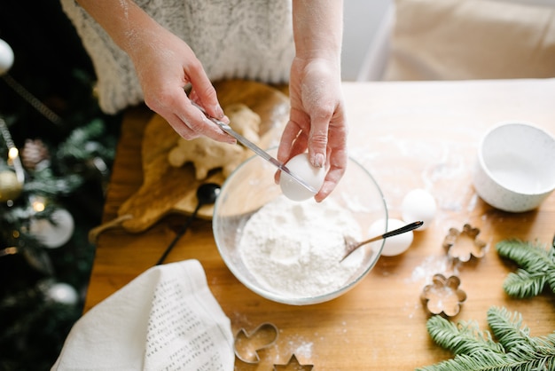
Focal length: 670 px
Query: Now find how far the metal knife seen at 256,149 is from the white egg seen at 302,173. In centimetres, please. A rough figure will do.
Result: The vector from the white egg seen at 302,173 to the metal knife seen at 256,149 has a length of 6 cm.
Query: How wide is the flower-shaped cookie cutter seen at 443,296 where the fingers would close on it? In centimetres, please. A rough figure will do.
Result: The span of the flower-shaped cookie cutter seen at 443,296 from edge to edge is 6 cm.
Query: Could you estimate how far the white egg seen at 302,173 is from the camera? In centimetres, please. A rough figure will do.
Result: Judging by eye, the white egg seen at 302,173 is 77 cm from the camera.
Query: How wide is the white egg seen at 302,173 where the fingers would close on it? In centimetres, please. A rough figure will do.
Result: Side to side, the width of the white egg seen at 302,173 is about 5 cm.
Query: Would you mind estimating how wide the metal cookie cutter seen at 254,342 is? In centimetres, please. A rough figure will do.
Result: The true width of the metal cookie cutter seen at 254,342 is 4 cm.
